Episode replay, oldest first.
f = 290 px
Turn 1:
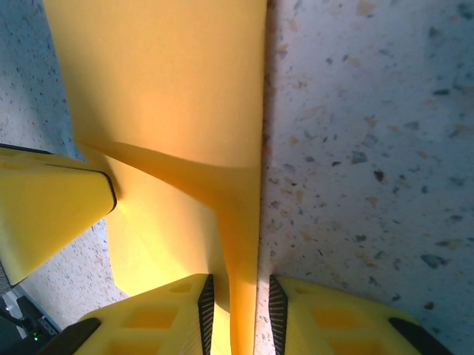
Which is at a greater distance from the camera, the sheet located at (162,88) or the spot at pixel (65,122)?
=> The spot at pixel (65,122).
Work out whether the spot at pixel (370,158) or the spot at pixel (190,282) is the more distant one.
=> The spot at pixel (190,282).
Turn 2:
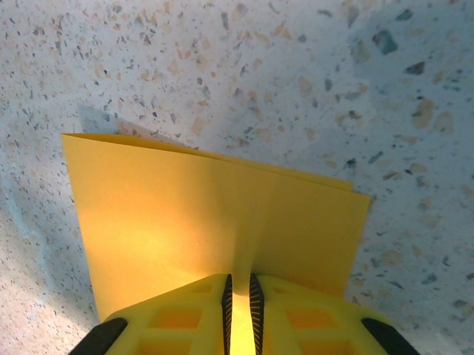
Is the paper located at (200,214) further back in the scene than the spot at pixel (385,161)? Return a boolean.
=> True
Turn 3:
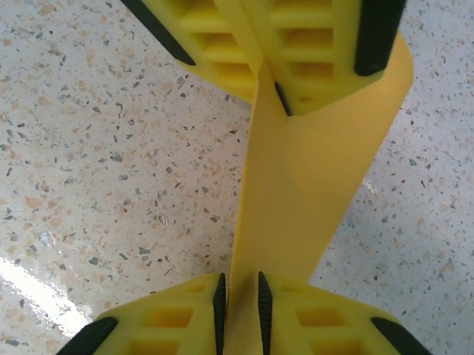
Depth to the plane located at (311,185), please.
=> Approximately 0.122 meters.
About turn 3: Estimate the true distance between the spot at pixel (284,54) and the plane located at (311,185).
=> Approximately 0.072 meters.
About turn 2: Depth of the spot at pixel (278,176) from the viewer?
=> Approximately 0.074 meters.
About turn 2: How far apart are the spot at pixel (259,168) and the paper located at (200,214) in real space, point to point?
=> Approximately 0.025 meters.
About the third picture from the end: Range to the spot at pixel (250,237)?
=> Approximately 0.090 meters.
